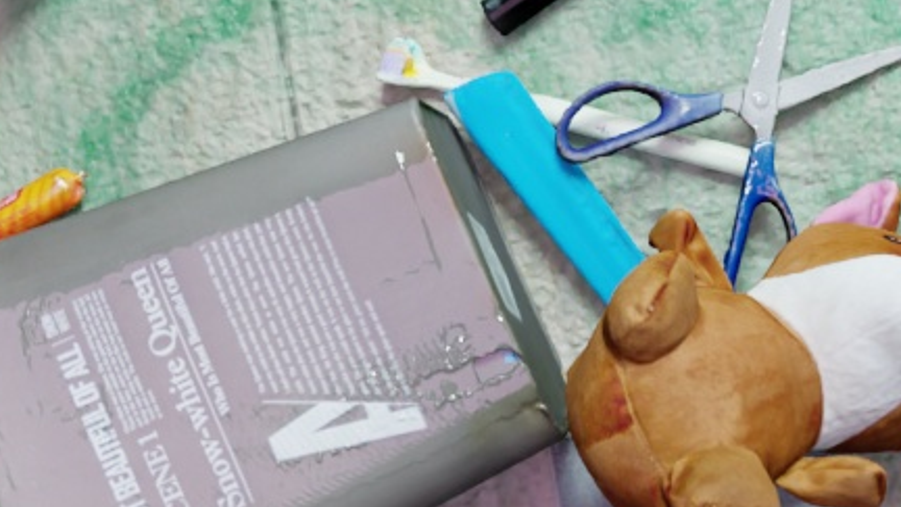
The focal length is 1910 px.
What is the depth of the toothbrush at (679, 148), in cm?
87.6
